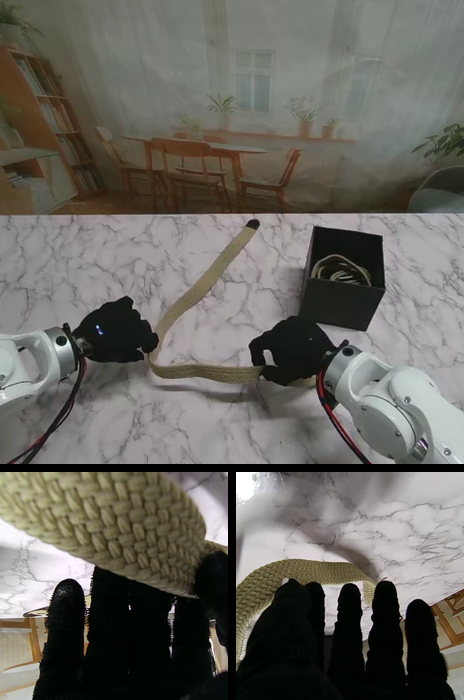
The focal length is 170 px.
What's the distance to the belt at (x=119, y=529) from the camera position? Roughly is fine. Use a full sentence. The distance between the camera and the belt at (x=119, y=529) comes out to 6 cm.
What's the distance to point (x=145, y=535) from the camera position? Roughly is fine. Use a full sentence. The distance between the camera and point (x=145, y=535) comes out to 6 cm.
What's the distance to point (x=181, y=579) from the camera position? Roughly is fine. Use a full sentence. The distance between the camera and point (x=181, y=579) comes out to 8 cm.
What's the distance to point (x=8, y=670) from the camera position? Roughly is fine. Use a full sentence. The distance between the camera and point (x=8, y=670) comes out to 53 cm.
